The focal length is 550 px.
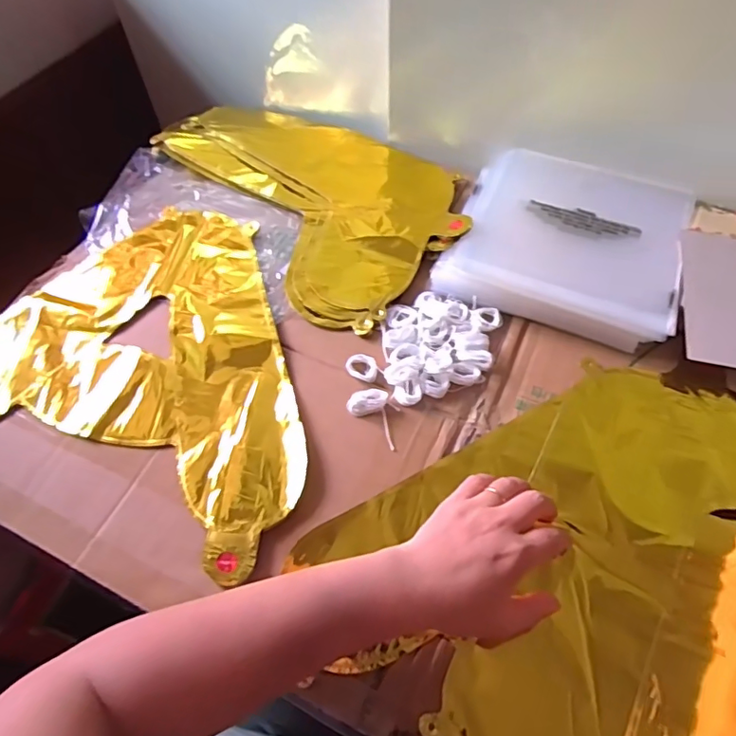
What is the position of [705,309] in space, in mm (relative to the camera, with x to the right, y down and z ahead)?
(317, -55, 521)

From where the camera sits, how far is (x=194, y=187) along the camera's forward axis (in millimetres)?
687

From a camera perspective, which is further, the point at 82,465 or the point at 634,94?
the point at 634,94

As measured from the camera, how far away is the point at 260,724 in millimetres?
540

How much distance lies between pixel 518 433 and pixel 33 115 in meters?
0.885

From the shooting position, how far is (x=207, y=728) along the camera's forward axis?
0.316 m

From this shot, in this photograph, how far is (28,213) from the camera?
91.5 centimetres

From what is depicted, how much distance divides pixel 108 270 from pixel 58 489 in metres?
0.281

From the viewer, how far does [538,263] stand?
0.561 metres

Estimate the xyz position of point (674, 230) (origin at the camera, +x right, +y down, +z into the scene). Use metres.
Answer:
(0.321, -0.143, 0.579)

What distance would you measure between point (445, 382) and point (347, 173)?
34.7 centimetres

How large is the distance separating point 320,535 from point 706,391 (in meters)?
0.369

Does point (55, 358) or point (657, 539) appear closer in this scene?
point (657, 539)

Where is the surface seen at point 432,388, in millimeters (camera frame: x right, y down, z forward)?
(59, 19, 504)

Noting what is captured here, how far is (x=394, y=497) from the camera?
1.497 ft

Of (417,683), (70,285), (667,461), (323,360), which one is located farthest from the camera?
(70,285)

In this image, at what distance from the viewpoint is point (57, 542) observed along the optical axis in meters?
0.448

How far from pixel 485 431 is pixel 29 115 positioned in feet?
2.821

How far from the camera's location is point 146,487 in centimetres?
47.6

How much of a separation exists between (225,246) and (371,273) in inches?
7.26

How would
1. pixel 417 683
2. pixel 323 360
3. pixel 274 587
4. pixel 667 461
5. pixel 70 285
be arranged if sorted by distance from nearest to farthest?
pixel 274 587 → pixel 417 683 → pixel 667 461 → pixel 323 360 → pixel 70 285

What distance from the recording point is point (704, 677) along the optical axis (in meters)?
0.384

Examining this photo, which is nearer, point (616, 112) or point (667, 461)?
point (667, 461)
